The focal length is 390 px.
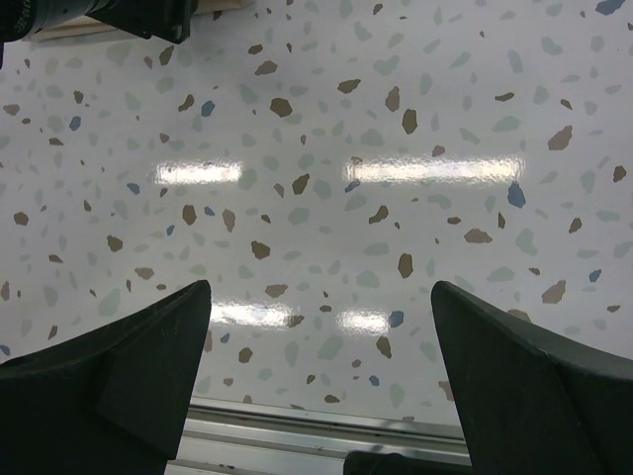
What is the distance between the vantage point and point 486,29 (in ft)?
1.01

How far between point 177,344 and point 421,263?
240 millimetres

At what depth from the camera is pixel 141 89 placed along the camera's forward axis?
0.37m

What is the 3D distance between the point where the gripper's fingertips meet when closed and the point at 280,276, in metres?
0.20

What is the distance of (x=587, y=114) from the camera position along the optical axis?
11.56 inches

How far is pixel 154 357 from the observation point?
101 mm

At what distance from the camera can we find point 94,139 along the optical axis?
382 mm

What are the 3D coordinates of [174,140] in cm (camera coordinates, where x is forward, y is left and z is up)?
(36.4, 14.1, 9.7)

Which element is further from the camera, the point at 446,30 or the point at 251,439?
the point at 251,439

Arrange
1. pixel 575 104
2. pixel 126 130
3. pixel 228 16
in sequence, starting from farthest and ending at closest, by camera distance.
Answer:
pixel 126 130, pixel 228 16, pixel 575 104

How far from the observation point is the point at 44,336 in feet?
1.31

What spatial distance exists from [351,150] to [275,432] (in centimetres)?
26.0

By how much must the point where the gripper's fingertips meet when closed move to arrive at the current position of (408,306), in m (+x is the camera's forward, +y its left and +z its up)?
(0.175, -0.072, -0.034)

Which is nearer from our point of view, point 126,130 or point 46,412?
point 46,412

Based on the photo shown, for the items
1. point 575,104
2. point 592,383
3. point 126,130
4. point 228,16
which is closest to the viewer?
point 592,383

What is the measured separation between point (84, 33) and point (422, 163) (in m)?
0.35

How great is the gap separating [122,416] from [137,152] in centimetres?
34.1

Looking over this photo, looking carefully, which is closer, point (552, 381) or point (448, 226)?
point (552, 381)

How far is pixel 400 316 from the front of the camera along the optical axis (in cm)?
32.6

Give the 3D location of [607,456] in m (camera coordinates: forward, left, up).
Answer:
(0.062, -0.045, -0.034)

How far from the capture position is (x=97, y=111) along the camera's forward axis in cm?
38.0

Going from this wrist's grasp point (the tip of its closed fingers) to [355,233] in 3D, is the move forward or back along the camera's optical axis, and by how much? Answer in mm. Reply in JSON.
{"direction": "forward", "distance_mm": 182}

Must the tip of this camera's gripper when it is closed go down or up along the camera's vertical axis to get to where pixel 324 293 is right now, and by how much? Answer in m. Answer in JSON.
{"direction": "down", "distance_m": 0.025}

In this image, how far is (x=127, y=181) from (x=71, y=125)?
0.09 metres

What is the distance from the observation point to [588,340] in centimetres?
29.7

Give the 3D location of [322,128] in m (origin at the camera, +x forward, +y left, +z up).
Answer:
(0.335, 0.001, 0.099)

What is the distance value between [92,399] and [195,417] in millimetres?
331
